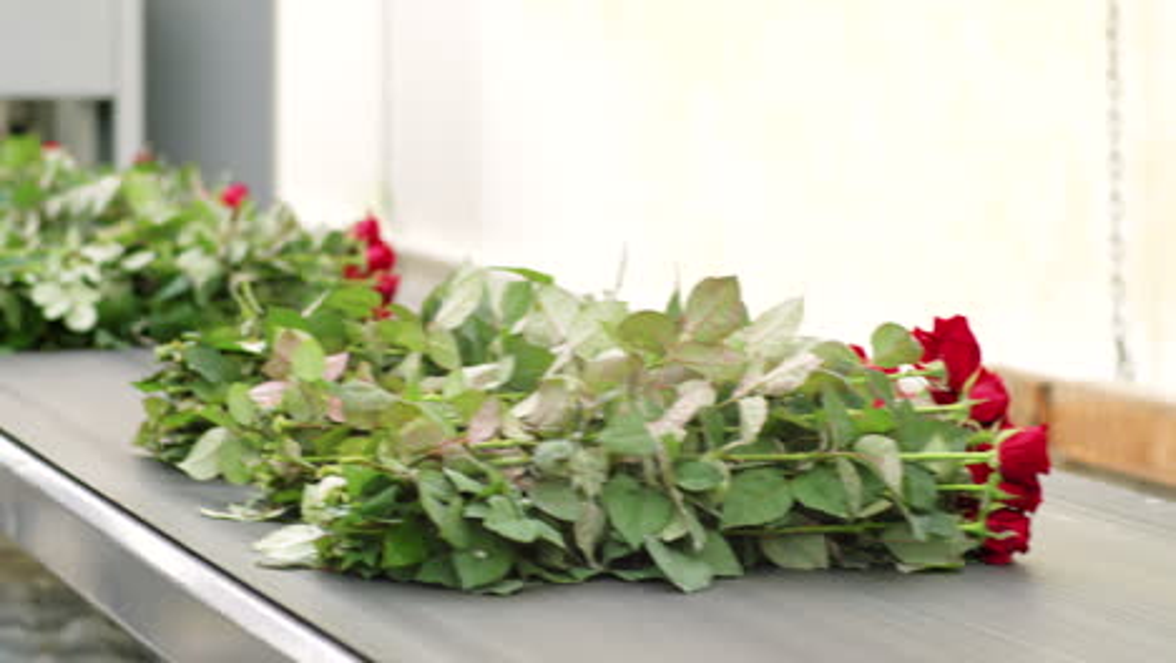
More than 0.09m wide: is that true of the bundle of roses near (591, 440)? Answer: yes
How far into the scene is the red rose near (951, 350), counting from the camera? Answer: 1.84m
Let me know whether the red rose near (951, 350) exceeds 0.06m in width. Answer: no
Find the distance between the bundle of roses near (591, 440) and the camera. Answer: 1.74m
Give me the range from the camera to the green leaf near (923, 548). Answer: 1.74m
